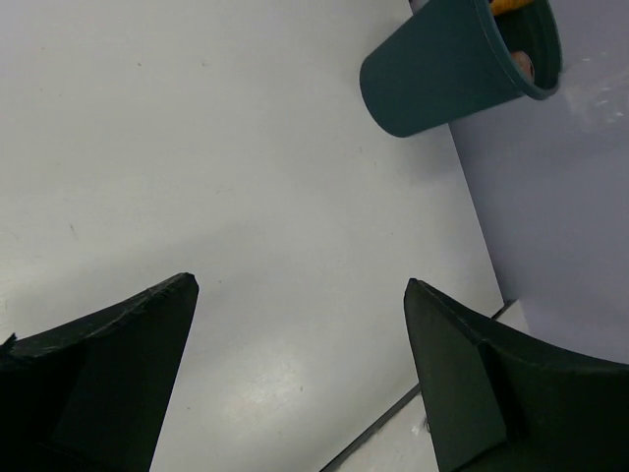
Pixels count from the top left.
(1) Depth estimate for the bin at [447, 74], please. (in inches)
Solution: 21 in
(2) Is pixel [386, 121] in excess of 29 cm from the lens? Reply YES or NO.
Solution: YES
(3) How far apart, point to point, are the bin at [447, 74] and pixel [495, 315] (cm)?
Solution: 52 cm
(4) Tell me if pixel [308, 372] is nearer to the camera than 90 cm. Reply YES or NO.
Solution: YES
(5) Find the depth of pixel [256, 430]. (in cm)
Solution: 46 cm
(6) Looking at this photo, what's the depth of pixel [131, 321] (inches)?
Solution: 4 in
